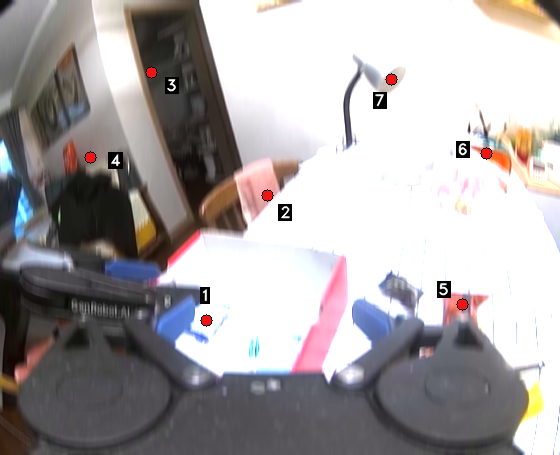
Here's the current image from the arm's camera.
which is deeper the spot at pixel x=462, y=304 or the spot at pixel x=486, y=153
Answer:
The spot at pixel x=486, y=153.
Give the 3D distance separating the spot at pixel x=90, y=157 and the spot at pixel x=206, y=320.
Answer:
254.7cm.
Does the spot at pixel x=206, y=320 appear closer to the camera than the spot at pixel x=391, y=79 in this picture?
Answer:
Yes.
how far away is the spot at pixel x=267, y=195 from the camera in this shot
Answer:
94.4cm.
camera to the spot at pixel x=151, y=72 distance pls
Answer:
242.2cm.
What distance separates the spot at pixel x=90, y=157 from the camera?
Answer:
202.1cm.
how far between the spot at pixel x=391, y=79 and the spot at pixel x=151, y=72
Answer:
300.3cm.
